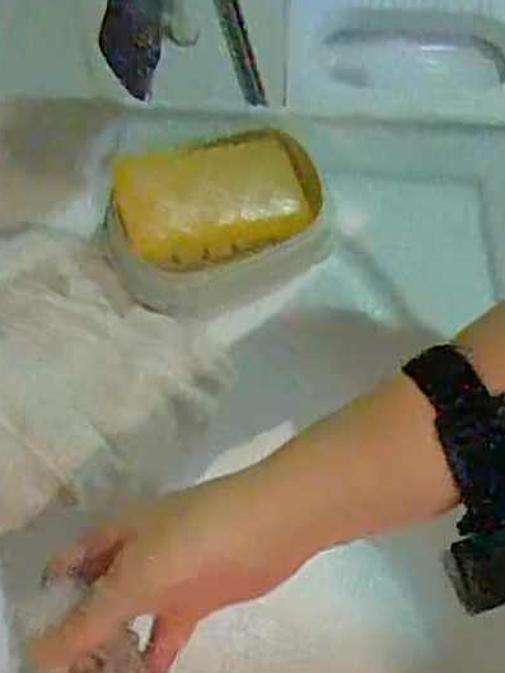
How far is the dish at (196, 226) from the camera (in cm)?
48.9
